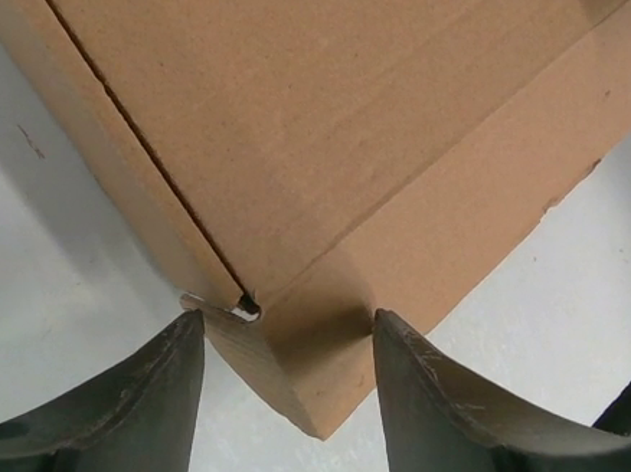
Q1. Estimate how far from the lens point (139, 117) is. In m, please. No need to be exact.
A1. about 0.11 meters

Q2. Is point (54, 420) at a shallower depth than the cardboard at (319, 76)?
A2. yes

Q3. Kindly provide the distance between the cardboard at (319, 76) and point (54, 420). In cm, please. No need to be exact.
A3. about 9 centimeters

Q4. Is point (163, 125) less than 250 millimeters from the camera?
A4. yes

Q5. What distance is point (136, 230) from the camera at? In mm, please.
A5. about 159 millimeters

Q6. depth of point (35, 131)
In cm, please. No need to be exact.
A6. about 15 centimeters

